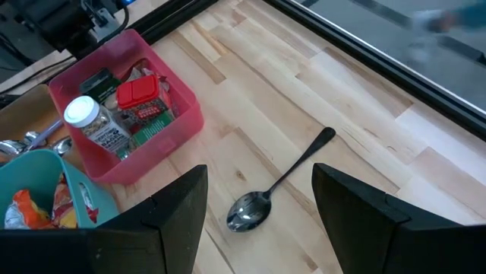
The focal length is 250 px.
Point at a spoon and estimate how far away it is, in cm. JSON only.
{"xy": [248, 212], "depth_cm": 32.4}
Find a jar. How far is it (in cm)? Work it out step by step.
Pixel: (86, 115)
Edges: (70, 102), (126, 146)
Apparent size = √((126 − 70)² + (146 − 102)²) = 71 px
Physical size ≈ 10.1 cm
Depth = focal length × physical size ÷ apparent size = 250 × 10.1 ÷ 71 = 35.6 cm
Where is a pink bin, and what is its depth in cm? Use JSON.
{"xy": [172, 138], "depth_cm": 38.3}
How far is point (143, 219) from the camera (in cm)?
6.2
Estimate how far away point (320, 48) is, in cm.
45.0
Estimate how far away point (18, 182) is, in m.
0.324
